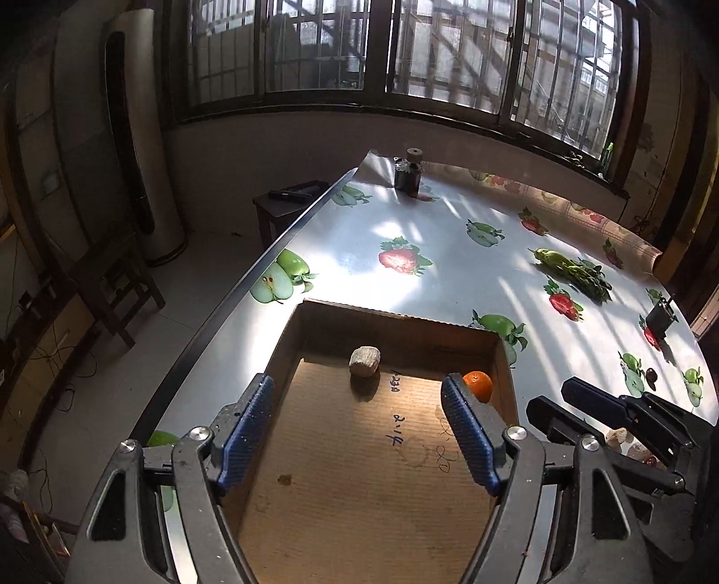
- Work out how far the orange fruit is from the camera's viewpoint.
(1) 21 centimeters
(2) 42 centimeters
- 1
- Am I right that the tan chunk at (365, 357) is wider than 4 centimeters?
(1) Yes
(2) No
- 2
- What's the camera's distance to the cardboard box at (360, 487)?
(1) 32 centimeters
(2) 10 centimeters
(3) 18 centimeters
- 3
- Can you tell how far the tan chunk at (365, 357) is from the camera?
(1) 97 centimeters
(2) 61 centimeters
(3) 38 centimeters
(4) 24 centimeters
- 4
